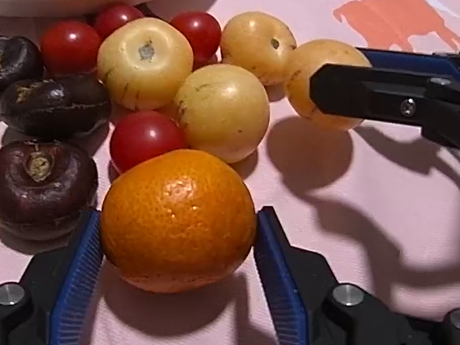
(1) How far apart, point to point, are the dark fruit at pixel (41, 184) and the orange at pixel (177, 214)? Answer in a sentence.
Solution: I get 5.7 cm.
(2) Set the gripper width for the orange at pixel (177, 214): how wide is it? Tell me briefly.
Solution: Somewhere near 4.4 cm.
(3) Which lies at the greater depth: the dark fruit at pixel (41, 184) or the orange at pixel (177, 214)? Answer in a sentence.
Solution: The dark fruit is further.
